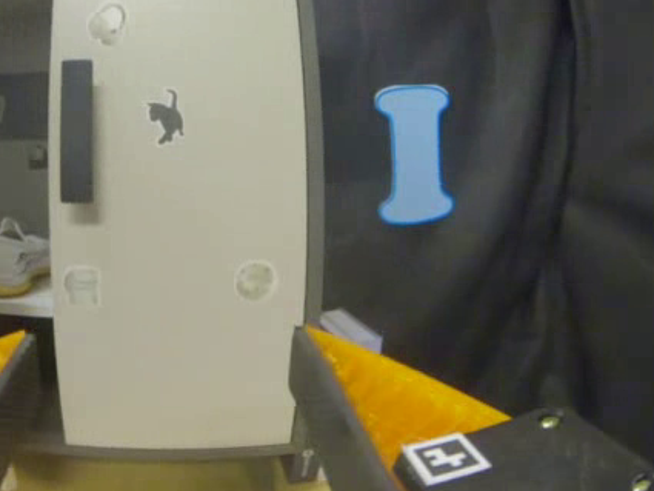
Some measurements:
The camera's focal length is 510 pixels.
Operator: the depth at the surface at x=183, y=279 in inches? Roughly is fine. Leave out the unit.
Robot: 18
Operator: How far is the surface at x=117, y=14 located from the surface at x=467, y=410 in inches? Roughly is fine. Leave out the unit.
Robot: 18
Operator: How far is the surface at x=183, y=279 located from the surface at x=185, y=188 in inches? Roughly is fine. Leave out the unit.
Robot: 4
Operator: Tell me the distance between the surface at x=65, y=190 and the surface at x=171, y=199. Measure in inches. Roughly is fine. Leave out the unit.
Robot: 4
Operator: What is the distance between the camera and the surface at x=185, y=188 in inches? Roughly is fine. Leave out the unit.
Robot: 17
